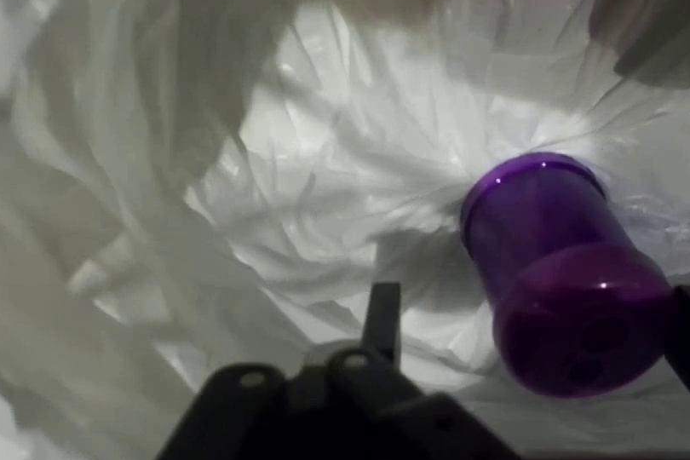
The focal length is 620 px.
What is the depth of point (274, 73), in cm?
17.8
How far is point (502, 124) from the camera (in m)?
0.185
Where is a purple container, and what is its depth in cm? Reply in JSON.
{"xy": [579, 291], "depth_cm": 14.6}
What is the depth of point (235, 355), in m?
0.177
